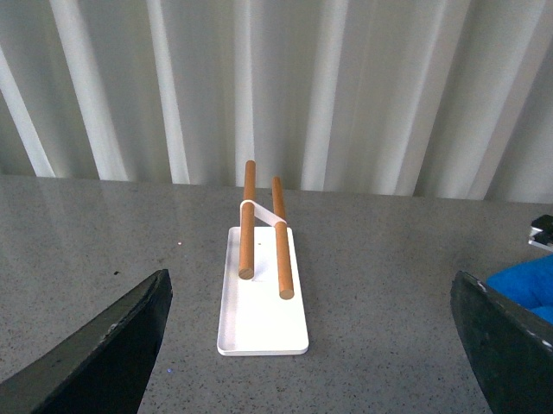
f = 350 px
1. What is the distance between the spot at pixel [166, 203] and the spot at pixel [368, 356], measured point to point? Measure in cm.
46.1 centimeters.
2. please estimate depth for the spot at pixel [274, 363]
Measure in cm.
38.6 centimeters.
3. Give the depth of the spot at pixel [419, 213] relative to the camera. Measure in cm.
68.5 centimeters.
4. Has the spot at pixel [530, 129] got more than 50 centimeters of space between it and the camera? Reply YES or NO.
YES.
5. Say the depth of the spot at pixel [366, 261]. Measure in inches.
21.5 inches.
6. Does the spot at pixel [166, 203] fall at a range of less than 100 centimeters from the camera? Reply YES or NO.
YES.
